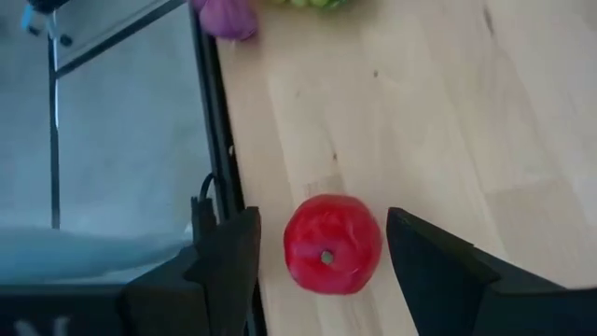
How much should the hand move in the plane perpendicular to the gripper's axis to point right at the red apple? [centimeters] No need to be exact.

right: 1 cm, down: 5 cm

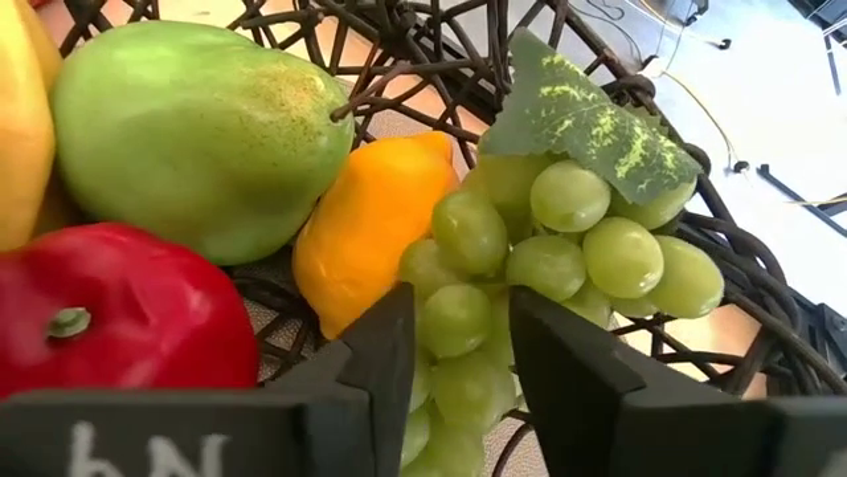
How much should the hand move in the plane perpendicular to the gripper's axis to point right at the green pear seen at (x=199, y=133)? [centimeters] No need to be exact.

left: 7 cm, up: 4 cm

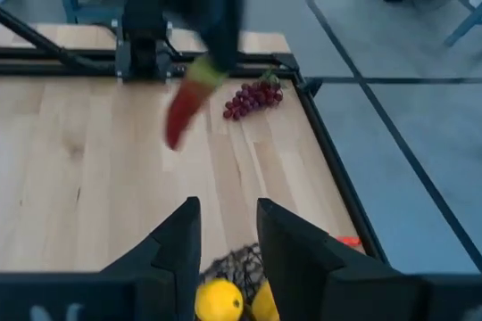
How much should the hand move in the plane perpendicular to the gripper's axis to point right at the red-green fruit seen at (x=182, y=112)? [centimeters] No need to be exact.

left: 3 cm, up: 0 cm

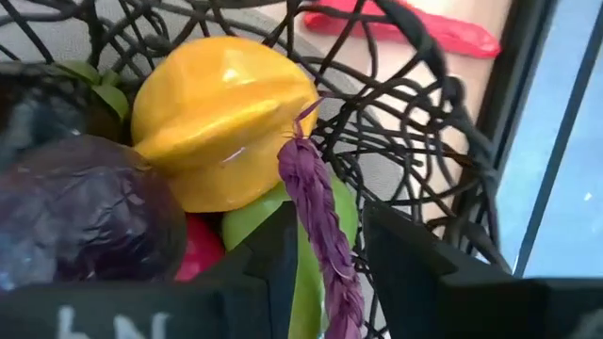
How much should the hand move in the plane perpendicular to the gripper's axis to point right at the yellow fruit seen at (x=221, y=119)? [centimeters] No need to be exact.

left: 4 cm, up: 3 cm

